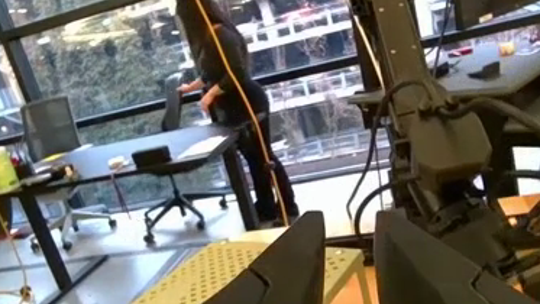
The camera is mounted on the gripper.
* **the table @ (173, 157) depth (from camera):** 2.144 meters
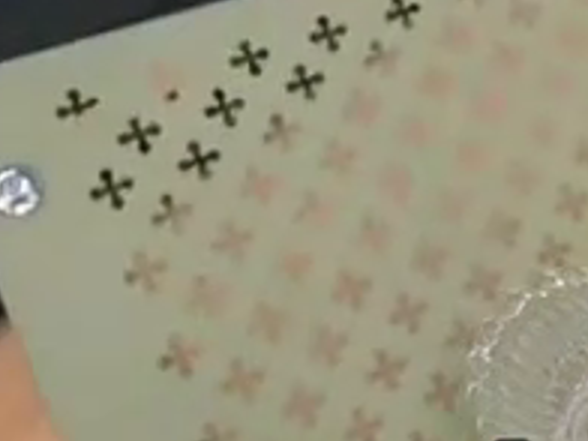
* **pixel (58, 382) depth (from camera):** 0.167 meters
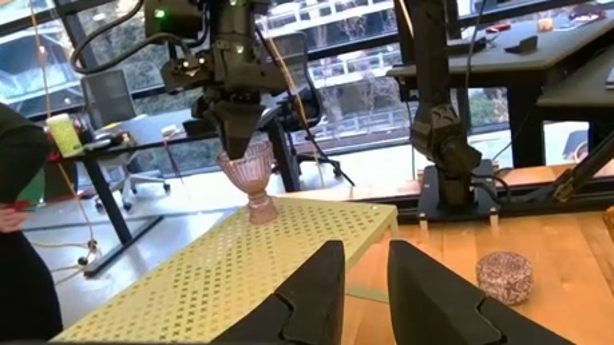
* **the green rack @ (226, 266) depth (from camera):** 0.464 meters
